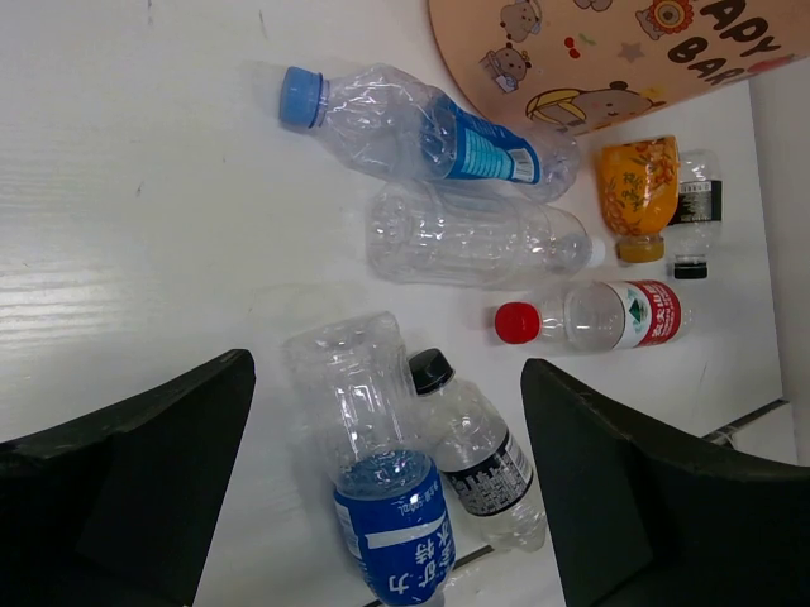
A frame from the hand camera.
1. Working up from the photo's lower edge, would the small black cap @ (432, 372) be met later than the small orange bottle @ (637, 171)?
No
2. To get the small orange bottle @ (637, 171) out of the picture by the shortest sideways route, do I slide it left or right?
Right
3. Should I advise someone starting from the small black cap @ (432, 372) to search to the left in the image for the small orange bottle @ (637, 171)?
No
